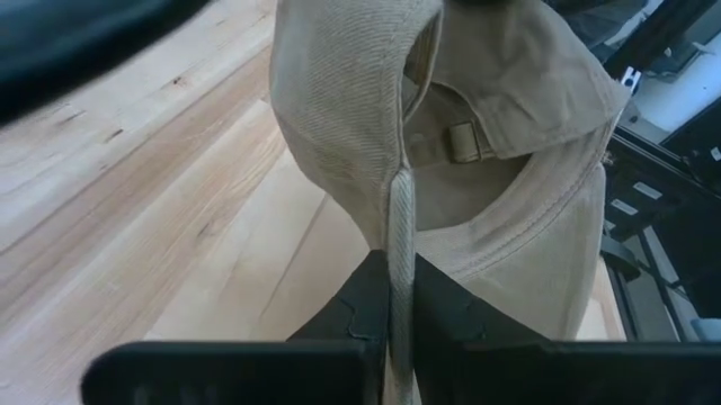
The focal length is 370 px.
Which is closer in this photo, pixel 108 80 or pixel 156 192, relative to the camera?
pixel 156 192

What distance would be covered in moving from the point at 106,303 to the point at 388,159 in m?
0.16

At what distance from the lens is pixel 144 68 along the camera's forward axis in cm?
28.2

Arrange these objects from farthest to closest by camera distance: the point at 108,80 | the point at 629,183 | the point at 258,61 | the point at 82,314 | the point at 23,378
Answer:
the point at 629,183 → the point at 258,61 → the point at 108,80 → the point at 82,314 → the point at 23,378

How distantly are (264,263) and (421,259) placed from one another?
0.462ft

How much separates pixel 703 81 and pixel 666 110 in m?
0.31

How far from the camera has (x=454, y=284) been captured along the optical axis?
8.2 centimetres

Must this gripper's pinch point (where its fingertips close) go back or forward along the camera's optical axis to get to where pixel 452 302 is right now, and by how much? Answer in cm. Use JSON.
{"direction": "back", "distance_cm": 3.7}

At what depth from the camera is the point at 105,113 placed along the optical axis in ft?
0.79

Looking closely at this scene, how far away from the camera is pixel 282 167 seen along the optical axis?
272 mm

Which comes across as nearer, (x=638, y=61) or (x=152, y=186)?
(x=152, y=186)

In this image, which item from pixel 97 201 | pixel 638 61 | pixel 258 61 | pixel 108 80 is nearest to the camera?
pixel 97 201

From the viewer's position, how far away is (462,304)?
0.234 feet

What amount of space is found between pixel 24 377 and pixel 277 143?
196 millimetres

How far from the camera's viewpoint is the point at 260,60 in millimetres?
350

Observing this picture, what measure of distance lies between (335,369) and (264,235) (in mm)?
202

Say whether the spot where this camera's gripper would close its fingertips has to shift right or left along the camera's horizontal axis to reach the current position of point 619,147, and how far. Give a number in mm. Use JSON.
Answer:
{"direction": "right", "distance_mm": 386}

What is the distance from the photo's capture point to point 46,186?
0.640 feet

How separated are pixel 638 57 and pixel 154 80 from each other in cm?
56.4

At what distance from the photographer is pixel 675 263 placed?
6.877 feet

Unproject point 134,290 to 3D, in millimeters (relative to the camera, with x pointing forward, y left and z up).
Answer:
(180, 113, -42)

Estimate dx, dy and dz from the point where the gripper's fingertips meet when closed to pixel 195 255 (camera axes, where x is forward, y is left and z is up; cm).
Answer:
(9.3, 10.3, -0.9)

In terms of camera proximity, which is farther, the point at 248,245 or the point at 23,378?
the point at 248,245

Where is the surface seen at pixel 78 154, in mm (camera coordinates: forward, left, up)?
(214, 169, 30)

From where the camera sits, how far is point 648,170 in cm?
56.1

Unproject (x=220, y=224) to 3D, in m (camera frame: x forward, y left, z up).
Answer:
(0.221, 0.087, -0.011)

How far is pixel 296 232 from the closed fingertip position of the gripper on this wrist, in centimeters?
14.0
